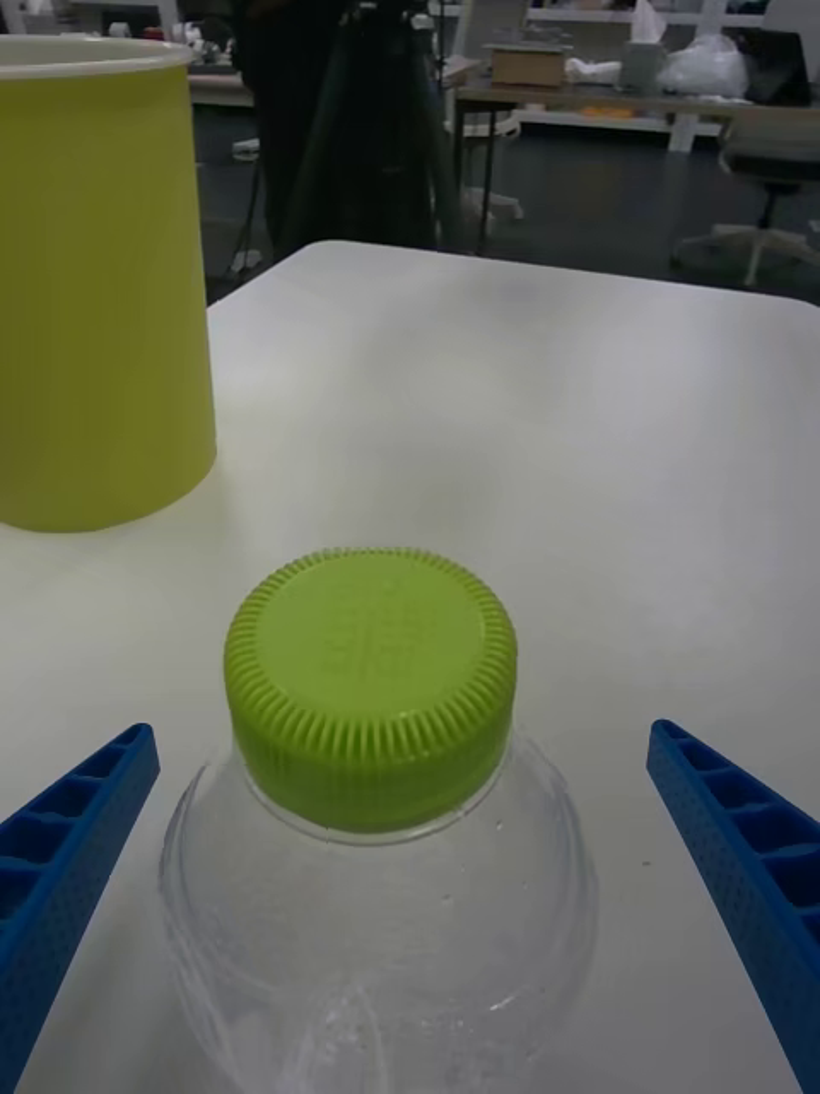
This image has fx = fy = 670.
1. How wide must the gripper open to fit around the lime-green cap? Use m. Tell me briefly.
roughly 0.029 meters
2. Guess how far the lime-green cap is from the lens. Use m. Tell me briefly.
Depth: 0.065 meters.
